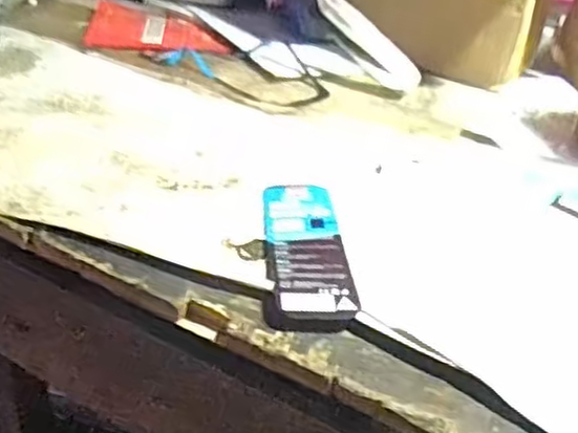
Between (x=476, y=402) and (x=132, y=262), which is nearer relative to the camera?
(x=476, y=402)

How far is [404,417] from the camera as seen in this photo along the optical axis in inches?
17.59

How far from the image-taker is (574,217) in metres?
0.636

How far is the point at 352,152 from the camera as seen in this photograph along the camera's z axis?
0.707 meters

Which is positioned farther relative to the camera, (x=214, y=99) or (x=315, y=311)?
(x=214, y=99)

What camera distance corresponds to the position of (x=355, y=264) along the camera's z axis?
55.0 centimetres

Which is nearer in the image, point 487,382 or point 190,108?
point 487,382

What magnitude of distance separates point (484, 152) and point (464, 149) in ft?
0.061

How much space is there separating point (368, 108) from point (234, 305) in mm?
346

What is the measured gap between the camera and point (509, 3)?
0.773 metres

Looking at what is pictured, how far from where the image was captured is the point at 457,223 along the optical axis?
61.3 cm

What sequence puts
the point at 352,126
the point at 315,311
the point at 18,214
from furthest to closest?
the point at 352,126 > the point at 18,214 > the point at 315,311

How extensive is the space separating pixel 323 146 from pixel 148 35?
1.078ft

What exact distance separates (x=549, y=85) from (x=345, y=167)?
0.981ft

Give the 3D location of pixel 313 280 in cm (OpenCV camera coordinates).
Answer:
(1.7, 4.5, 52.4)

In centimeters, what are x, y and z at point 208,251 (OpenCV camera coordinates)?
(-6.1, 2.6, 56.1)

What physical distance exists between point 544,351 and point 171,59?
1.720 ft

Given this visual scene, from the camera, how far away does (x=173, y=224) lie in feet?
1.925

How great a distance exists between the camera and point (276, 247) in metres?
0.559

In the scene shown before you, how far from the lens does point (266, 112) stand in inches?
30.52

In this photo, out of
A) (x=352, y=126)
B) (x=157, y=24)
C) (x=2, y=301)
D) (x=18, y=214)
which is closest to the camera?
(x=18, y=214)

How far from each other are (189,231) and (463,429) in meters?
0.256

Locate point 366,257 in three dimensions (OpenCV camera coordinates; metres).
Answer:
(0.058, 0.031, 0.559)
